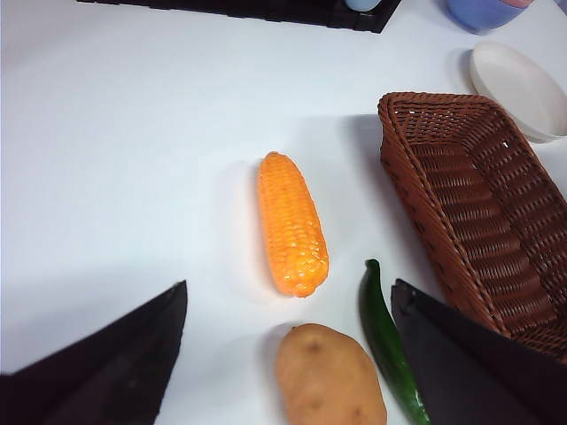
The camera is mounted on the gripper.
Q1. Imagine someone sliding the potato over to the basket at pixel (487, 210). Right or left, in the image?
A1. right

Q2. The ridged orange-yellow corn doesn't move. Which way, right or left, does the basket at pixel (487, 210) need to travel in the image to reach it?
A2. left

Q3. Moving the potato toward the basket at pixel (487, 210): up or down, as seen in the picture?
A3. up

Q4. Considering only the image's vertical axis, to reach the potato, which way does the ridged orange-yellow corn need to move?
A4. down

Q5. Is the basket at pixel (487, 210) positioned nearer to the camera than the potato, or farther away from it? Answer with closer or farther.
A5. farther

